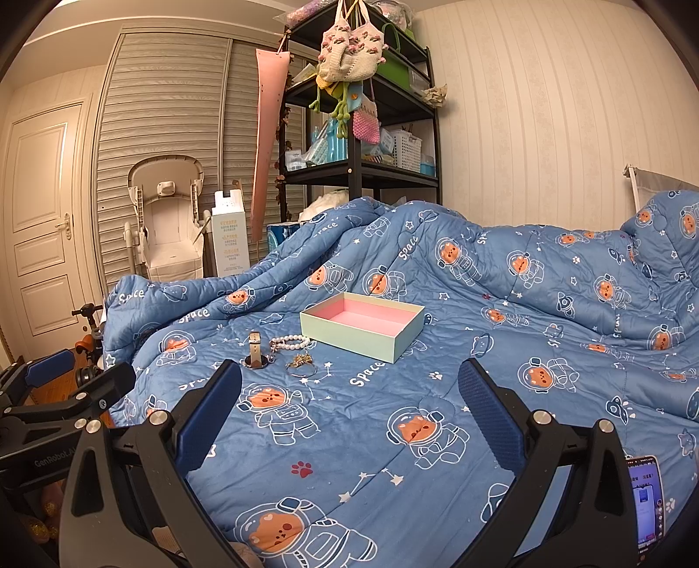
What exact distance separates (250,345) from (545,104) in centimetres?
168.5

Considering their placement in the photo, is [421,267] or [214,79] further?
[214,79]

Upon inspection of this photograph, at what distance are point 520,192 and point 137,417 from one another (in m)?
1.682

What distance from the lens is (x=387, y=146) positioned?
1155mm

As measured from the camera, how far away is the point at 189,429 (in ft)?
0.204

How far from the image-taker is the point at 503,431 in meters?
0.068

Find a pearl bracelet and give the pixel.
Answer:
[290,341]

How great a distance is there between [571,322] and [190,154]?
1.985 m

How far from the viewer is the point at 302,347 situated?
48.2 centimetres

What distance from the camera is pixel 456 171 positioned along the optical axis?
4.634 ft

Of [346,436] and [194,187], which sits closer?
[346,436]

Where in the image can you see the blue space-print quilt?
(524, 306)

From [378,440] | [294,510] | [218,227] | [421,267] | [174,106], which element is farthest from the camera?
[174,106]

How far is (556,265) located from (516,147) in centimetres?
99.8

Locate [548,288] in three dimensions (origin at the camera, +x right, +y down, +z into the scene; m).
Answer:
(0.469, 0.016, 0.503)

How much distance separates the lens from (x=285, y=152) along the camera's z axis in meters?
1.174

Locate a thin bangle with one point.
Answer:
(303, 371)

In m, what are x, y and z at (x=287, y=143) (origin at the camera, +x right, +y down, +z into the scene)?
(-0.311, -0.697, 1.202)

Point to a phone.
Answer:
[647, 493]

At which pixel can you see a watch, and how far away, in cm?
(255, 351), 40.0 cm

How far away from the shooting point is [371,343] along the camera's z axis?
43.2 cm

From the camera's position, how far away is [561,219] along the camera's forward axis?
105.1 centimetres
